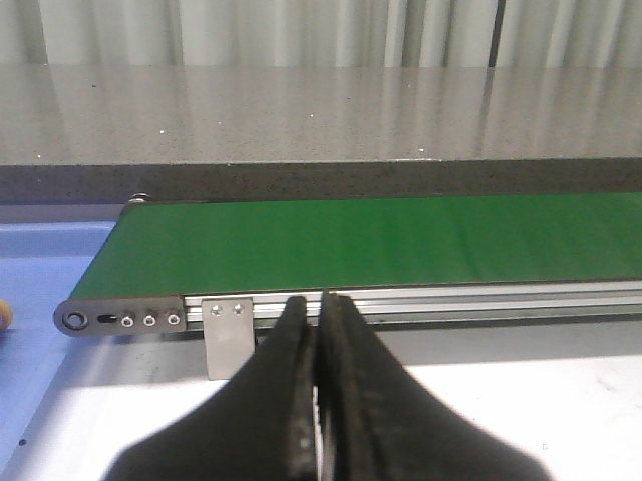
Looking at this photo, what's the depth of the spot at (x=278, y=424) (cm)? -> About 6.6 centimetres.
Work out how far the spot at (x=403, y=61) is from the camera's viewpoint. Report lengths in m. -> That's 1.110 metres.
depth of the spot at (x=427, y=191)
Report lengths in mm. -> It's 522 millimetres away.
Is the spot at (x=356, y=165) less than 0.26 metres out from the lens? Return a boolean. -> False
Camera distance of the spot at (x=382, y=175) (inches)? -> It's roughly 20.1 inches from the lens.
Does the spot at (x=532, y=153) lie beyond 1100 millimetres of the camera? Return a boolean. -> False
